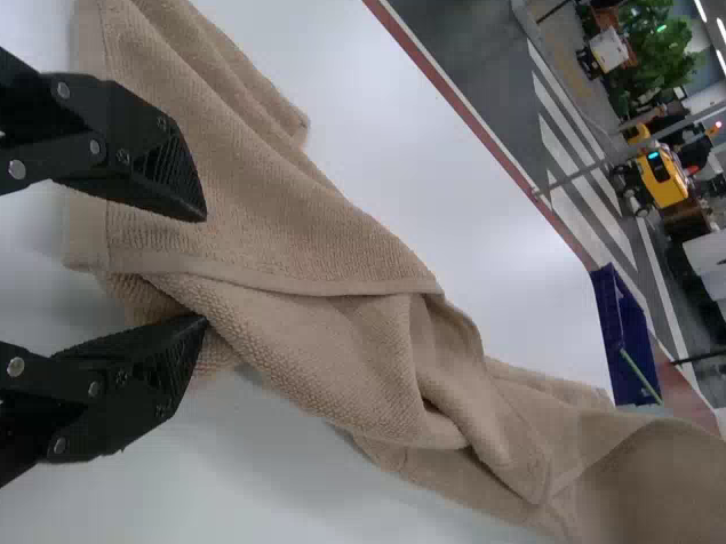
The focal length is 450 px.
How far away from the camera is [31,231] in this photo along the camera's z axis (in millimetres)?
175

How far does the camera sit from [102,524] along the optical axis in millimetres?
157

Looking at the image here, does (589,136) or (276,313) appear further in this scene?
(589,136)

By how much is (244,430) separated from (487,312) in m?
0.279

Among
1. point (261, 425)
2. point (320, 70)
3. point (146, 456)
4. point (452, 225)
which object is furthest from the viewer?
point (452, 225)

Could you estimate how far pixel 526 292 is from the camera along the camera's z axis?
0.505 metres

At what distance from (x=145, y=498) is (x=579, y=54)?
9.342m

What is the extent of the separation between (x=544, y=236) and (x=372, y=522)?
0.491m

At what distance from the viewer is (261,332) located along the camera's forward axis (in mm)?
210

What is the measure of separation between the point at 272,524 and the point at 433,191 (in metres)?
0.320

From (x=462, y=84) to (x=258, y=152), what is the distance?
10.839 feet

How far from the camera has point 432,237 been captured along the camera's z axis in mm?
401

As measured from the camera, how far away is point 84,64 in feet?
0.703

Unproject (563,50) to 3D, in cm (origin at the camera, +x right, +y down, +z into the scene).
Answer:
(311.3, -344.6, 689.1)

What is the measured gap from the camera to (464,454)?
29.4 cm

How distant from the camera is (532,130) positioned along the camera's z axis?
13.462ft

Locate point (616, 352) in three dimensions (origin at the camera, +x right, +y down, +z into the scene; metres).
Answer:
(0.981, 0.312, 1.730)

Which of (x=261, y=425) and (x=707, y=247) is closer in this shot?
(x=261, y=425)

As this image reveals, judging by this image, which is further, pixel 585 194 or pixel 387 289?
pixel 585 194

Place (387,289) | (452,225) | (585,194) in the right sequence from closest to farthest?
(387,289)
(452,225)
(585,194)

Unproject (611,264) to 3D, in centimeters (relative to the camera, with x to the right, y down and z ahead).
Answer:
(115.1, -3.5, 207.3)

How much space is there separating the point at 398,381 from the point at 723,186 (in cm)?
1000.7

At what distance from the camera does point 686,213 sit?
7744 mm
